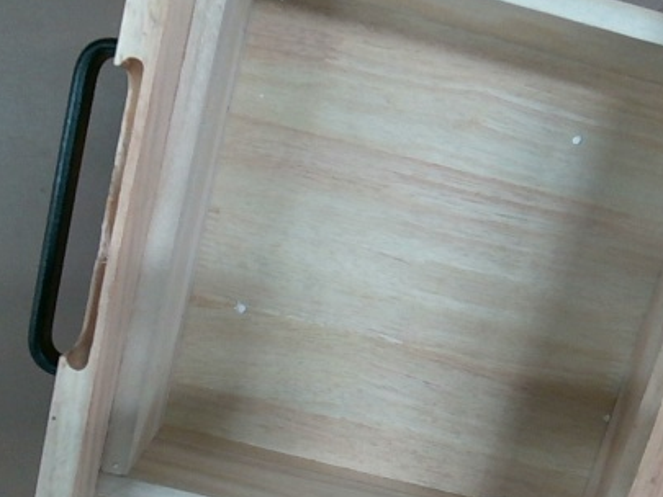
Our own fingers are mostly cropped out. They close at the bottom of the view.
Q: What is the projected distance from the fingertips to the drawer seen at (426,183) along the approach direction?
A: 8.3 inches ahead.
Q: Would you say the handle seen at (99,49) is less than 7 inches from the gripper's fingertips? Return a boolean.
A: false
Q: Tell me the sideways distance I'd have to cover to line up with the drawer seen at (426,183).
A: That's 2.5 inches right.
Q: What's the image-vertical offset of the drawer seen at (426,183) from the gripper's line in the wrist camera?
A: Move 2.8 inches up.
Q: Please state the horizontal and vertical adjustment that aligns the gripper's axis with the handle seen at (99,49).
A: Move the gripper 3.8 inches left and 5.3 inches up.
